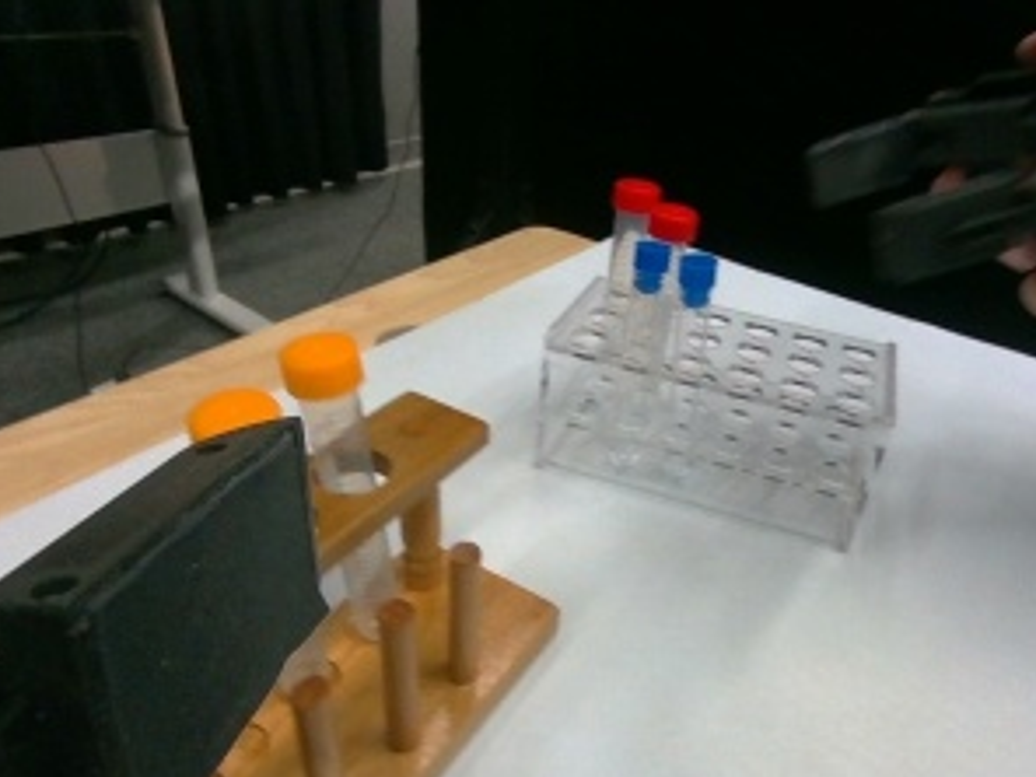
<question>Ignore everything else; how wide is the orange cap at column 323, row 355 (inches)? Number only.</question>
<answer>0.8</answer>
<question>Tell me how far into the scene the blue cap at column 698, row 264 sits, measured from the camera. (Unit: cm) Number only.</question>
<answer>31.5</answer>
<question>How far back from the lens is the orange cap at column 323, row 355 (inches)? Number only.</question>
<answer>8.0</answer>
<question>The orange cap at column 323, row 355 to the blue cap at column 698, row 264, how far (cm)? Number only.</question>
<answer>16.6</answer>
